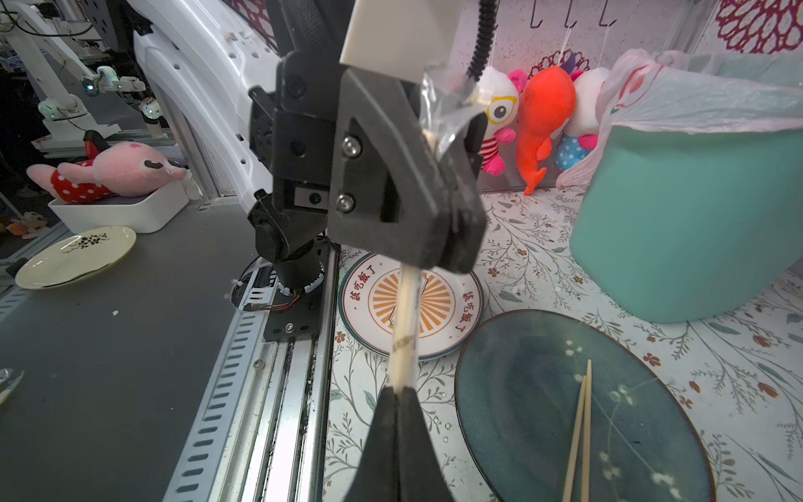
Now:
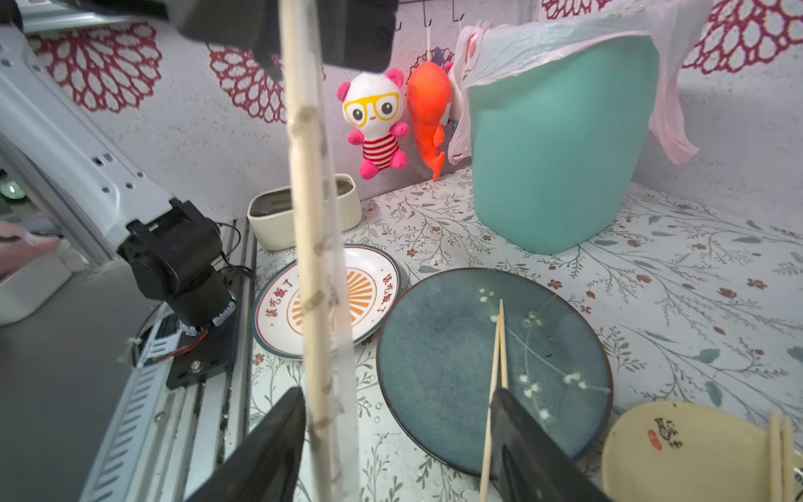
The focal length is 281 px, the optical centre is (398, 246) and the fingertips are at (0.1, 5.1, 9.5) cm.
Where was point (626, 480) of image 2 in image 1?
out of view
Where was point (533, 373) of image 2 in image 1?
[615, 455]
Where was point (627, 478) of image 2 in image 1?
out of view
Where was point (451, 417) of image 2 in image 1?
[522, 469]
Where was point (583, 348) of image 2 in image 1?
[682, 450]
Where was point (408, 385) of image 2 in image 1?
[482, 419]
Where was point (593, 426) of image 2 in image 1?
out of view
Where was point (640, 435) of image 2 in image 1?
out of view
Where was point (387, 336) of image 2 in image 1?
[466, 360]
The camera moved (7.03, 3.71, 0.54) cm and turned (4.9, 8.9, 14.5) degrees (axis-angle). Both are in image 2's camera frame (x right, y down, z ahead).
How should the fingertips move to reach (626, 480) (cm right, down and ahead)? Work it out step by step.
Same point in image 1: out of view, so can't triangulate
Depth: about 19.9 cm
Right of the camera: about 16.2 cm
Down from the camera: about 15.5 cm
Offset = (right, down, depth) - fingertips = (16.2, 15.5, 19.9) - (0.1, 5.1, 9.5) = (16.1, 10.4, 10.4) cm
Would the fingertips close on that exact spot? no
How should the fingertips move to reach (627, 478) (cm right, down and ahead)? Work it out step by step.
Same point in image 1: out of view, so can't triangulate
Depth: about 20.0 cm
Right of the camera: about 16.4 cm
Down from the camera: about 15.5 cm
Offset = (right, down, depth) - fingertips = (16.4, 15.5, 20.0) - (0.1, 5.1, 9.5) = (16.3, 10.4, 10.5) cm
Would the fingertips close on that exact spot? no
